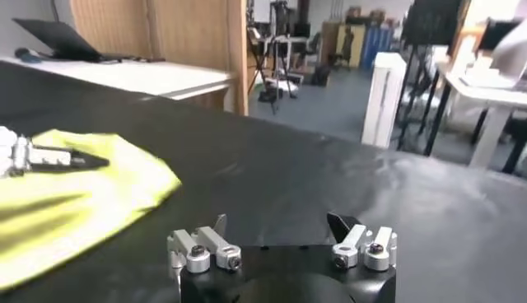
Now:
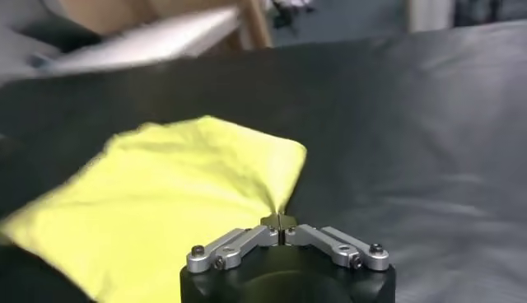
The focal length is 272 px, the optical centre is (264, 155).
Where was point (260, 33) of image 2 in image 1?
[242, 101]
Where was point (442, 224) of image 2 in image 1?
hidden
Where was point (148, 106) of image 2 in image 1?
[122, 128]
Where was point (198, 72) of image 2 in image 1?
[177, 115]
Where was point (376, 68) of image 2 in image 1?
[311, 156]
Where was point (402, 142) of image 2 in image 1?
[306, 210]
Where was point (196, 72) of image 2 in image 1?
[174, 115]
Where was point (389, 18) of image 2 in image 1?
[355, 125]
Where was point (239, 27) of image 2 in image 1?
[224, 90]
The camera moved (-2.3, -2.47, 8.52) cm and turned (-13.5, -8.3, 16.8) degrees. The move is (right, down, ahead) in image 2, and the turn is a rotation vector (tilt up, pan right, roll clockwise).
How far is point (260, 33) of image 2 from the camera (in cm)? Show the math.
Match in image 1: (242, 101)
Lens distortion: small
Corrected for the turn = (242, 101) rotated by (13.5, 8.3, -16.8) degrees = (255, 35)
Shift in x = 255 - 260 = -5 px, too small to triangulate
Depth by eye ≈ 114.6 cm
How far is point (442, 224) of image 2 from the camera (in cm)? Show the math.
Match in image 1: hidden, so can't triangulate
Depth by eye ≈ 19.8 cm
